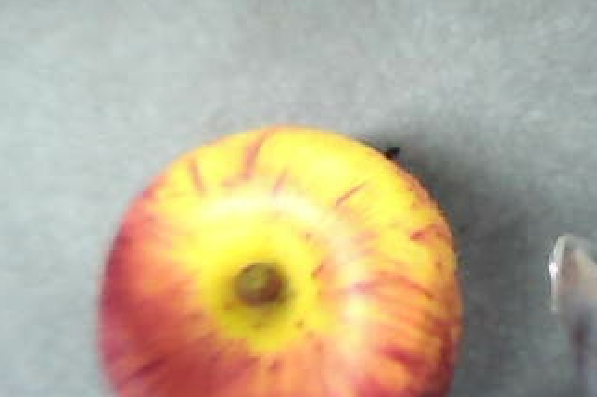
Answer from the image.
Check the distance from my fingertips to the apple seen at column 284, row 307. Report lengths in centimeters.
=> 1.1cm
